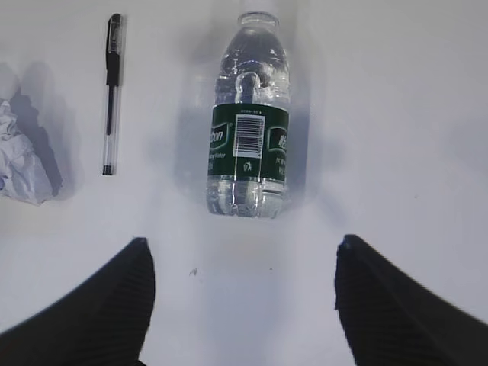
Keeping the gripper fixed, to line up with it the pen at (x=114, y=30) would have to be pushed in this view to the right.
In this shot, the vertical image direction of the bottle at (x=246, y=183) with respect to the pen at (x=114, y=30) is down.
Carrying the bottle at (x=246, y=183) to the pen at (x=114, y=30) means a horizontal move to the left in the frame.
